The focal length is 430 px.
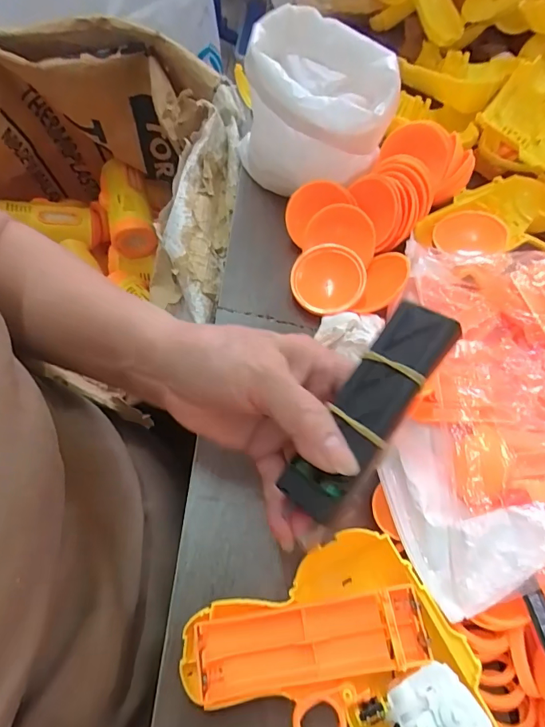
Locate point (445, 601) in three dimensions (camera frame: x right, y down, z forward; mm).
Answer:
(88, 122, 219)

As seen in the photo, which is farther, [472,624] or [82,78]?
[82,78]

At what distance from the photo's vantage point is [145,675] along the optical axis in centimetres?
23.7

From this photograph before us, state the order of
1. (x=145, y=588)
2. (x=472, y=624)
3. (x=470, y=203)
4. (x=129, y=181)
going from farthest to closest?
(x=129, y=181)
(x=470, y=203)
(x=145, y=588)
(x=472, y=624)

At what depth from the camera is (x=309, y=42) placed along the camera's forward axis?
1.148 ft

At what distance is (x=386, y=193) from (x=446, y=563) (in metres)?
0.256

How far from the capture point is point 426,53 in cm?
47.3

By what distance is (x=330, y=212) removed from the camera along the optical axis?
1.081 feet

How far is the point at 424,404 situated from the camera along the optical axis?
0.295m

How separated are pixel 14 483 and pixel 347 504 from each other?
0.451 ft

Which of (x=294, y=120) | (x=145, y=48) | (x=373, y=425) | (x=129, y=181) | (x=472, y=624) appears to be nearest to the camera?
(x=373, y=425)

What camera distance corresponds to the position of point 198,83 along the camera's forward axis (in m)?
0.436

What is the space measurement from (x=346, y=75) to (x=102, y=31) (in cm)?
25.9

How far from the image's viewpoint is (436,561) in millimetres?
231

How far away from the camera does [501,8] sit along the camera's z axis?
43.4cm

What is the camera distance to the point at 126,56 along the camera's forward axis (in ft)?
1.469

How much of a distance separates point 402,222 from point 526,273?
100 millimetres

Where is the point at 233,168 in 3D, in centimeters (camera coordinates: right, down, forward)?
(-3.7, -18.9, 41.7)

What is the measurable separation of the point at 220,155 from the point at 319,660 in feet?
1.359

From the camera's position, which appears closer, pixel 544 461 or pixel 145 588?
pixel 544 461

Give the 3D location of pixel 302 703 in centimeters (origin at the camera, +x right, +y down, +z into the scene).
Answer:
(1.4, 15.9, 20.1)

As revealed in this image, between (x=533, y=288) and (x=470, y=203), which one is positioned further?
(x=470, y=203)

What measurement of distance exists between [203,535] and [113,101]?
1.600 feet
